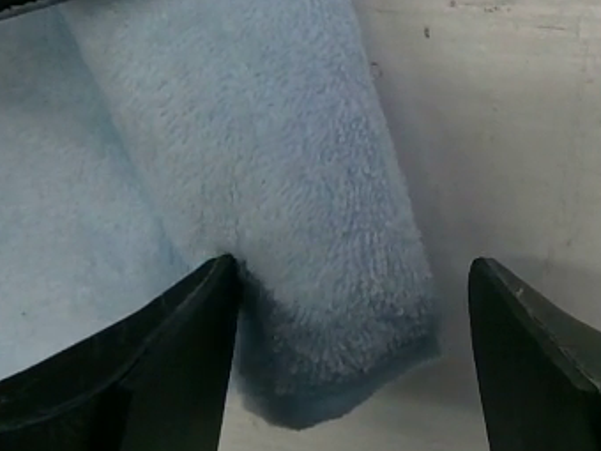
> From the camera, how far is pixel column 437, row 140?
The distance between the lens and pixel column 437, row 140 is 154mm.
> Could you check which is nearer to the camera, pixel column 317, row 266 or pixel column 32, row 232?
Between pixel column 317, row 266 and pixel column 32, row 232, the one closer to the camera is pixel column 317, row 266.
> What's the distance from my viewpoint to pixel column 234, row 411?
Pixel column 234, row 411 has a depth from the camera of 188mm.
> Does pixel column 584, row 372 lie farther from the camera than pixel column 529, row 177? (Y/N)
N
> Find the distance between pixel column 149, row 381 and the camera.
From the look of it, pixel column 149, row 381 is 88mm from the camera.
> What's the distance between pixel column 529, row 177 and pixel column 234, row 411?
distance from pixel column 529, row 177 to pixel column 234, row 411 is roughly 98mm
